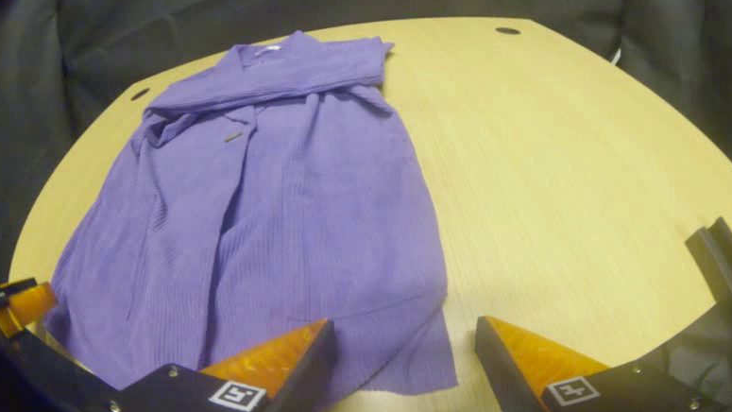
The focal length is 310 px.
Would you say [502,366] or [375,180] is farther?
[375,180]

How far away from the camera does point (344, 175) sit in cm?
24.1

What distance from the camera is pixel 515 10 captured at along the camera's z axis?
1.753 ft

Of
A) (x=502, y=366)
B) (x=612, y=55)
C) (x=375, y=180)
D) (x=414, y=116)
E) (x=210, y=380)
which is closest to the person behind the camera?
(x=210, y=380)

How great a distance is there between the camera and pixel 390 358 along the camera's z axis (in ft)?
0.489

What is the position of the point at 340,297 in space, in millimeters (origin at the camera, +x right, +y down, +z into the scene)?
(-16, 62, 173)

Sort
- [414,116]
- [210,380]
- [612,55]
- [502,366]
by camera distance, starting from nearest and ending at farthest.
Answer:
[210,380] < [502,366] < [414,116] < [612,55]

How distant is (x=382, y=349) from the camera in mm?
151

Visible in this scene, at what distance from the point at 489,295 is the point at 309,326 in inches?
4.19

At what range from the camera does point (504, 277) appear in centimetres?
17.1

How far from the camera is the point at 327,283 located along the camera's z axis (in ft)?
0.594

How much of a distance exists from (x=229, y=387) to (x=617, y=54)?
38.55 inches

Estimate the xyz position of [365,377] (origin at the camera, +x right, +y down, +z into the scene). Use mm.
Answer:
(-4, 108, 143)

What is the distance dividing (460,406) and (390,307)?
79 millimetres

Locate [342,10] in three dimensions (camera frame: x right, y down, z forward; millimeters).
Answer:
(-70, -495, 553)

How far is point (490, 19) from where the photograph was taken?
54.9cm

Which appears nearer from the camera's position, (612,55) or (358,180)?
(358,180)

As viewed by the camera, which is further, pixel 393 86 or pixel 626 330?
pixel 393 86

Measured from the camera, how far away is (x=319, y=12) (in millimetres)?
554

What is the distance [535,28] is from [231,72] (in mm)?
646

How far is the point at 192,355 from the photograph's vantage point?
0.142 meters

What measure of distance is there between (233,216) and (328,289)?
4.03 inches

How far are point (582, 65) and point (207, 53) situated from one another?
2.734 ft
